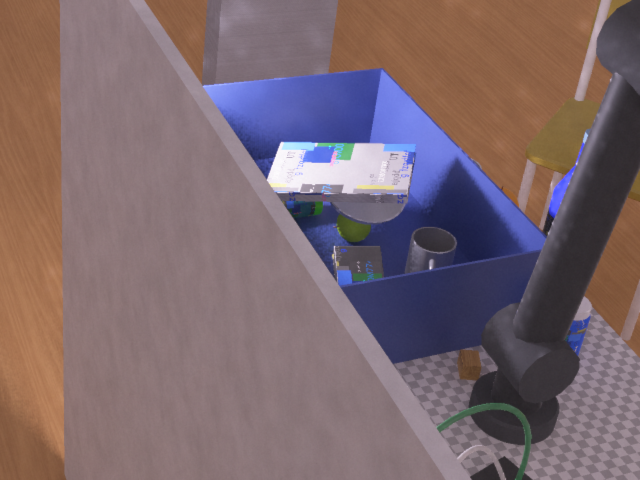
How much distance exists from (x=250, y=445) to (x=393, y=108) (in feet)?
3.235

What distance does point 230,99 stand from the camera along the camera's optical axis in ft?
6.897

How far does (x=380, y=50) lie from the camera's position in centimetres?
459.5

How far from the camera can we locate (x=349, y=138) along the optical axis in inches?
89.31

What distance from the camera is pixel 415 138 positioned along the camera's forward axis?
2124 millimetres

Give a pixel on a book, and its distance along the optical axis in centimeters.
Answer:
(343, 172), 192.6 centimeters

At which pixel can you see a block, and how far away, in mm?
[469, 364], 1751 mm

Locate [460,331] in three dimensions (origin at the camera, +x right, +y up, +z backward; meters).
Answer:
(0.216, -0.140, -1.795)

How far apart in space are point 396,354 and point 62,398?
1.296 m

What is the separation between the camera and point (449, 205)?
2.048 meters

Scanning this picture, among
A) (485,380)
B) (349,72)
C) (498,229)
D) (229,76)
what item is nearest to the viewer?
(485,380)

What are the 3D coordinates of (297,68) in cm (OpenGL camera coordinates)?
(-7.4, 56.3, -383.5)

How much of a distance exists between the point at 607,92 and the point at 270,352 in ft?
1.761

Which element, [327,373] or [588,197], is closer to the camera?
[327,373]

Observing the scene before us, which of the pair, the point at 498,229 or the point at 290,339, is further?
the point at 498,229

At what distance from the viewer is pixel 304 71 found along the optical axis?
12.641ft

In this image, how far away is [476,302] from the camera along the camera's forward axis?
177.1 centimetres

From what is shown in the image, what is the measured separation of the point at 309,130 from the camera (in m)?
2.217

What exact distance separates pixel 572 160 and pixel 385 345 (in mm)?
1535
